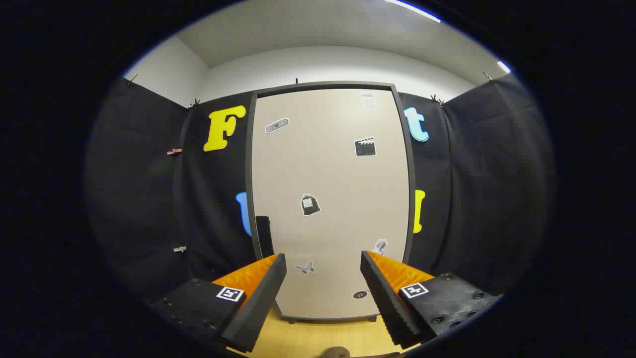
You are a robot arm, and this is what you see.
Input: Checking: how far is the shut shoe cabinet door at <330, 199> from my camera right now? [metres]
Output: Around 0.329 m.
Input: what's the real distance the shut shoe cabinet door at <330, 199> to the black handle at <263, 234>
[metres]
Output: Around 0.178 m.
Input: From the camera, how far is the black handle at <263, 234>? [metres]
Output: Around 0.338 m.
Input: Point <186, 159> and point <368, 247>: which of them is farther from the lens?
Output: Point <186, 159>.
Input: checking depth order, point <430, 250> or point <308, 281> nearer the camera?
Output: Point <308, 281>.
